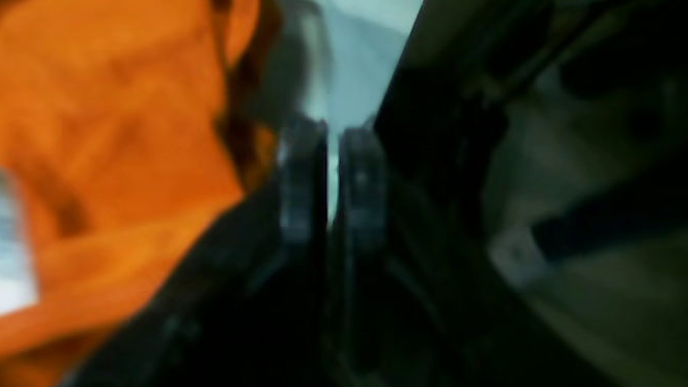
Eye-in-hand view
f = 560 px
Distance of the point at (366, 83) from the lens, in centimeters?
I'd say 27.1 centimeters.
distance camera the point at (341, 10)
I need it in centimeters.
That's 28.3 centimeters.
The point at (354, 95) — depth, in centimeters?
Depth: 26.6 centimeters.
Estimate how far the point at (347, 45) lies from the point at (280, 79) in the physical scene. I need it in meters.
It comes to 0.042 meters.
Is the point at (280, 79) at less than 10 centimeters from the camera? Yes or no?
No.
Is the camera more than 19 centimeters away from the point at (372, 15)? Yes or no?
Yes.
